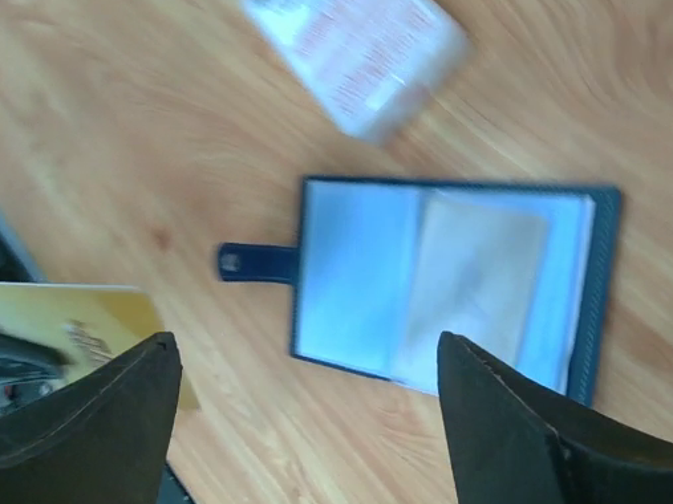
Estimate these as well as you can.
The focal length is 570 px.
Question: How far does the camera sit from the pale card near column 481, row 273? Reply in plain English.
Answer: Looks like 10.2 inches.

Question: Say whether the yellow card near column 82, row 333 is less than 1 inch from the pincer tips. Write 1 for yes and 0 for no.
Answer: 0

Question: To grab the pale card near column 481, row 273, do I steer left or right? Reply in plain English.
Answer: Going by the photo, right.

